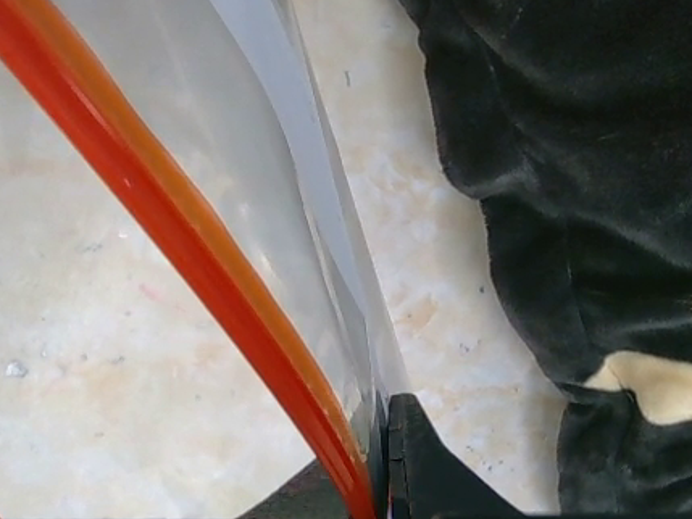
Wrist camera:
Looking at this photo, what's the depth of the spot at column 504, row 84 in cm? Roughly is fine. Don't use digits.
twenty-six centimetres
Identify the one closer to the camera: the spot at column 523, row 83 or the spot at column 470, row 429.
the spot at column 523, row 83
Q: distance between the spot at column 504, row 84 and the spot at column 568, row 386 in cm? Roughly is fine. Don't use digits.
fifteen centimetres
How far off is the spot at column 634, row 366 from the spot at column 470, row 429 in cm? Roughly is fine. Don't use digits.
eleven centimetres
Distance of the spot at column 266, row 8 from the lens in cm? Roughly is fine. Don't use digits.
thirty centimetres
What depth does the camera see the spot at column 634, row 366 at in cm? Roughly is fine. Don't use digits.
twenty-seven centimetres
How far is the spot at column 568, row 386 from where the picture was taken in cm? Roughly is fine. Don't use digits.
thirty-one centimetres
